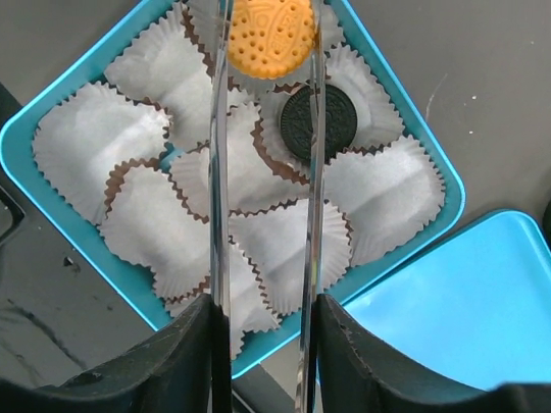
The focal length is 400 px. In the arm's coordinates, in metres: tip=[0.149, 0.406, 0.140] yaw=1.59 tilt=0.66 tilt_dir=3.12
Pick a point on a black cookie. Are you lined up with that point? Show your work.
Black cookie: pixel (295, 124)
Where the gripper would land if it went straight down: (263, 241)
Error right in the picture ≈ 0.018 m
Error up in the picture ≈ 0.072 m
Picture right, in the arm's axes = (cos(yaw), sin(yaw)) = (cos(1.59), sin(1.59)) = (-0.019, 1.000)
Picture up, in the arm's axes = (-sin(yaw), cos(yaw)) = (-1.000, -0.019)
Move = error right × picture right + error up × picture up = 0.018 × (-0.019, 1.000) + 0.072 × (-1.000, -0.019) = (-0.072, 0.017) m
New position = tip + move = (0.149, 0.406) + (-0.072, 0.017) = (0.077, 0.423) m
Length of the move = √((-0.072)² + 0.017²) = 0.074 m
Lined up (within 0.02 m)? 0.074 ≥ 0.02, so no
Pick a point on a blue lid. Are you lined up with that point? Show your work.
Blue lid: pixel (482, 310)
Where the gripper would land if it went straight down: (263, 241)
Error right in the picture ≈ 0.159 m
Error up in the picture ≈ -0.053 m
Picture right, in the arm's axes = (cos(yaw), sin(yaw)) = (cos(1.59), sin(1.59)) = (-0.019, 1.000)
Picture up, in the arm's axes = (-sin(yaw), cos(yaw)) = (-1.000, -0.019)
Move = error right × picture right + error up × picture up = 0.159 × (-0.019, 1.000) + (-0.053) × (-1.000, -0.019) = (0.050, 0.160) m
New position = tip + move = (0.149, 0.406) + (0.050, 0.160) = (0.199, 0.566) m
Length of the move = √(0.050² + 0.160²) = 0.168 m
Lined up (within 0.02 m)? 0.168 ≥ 0.02, so no
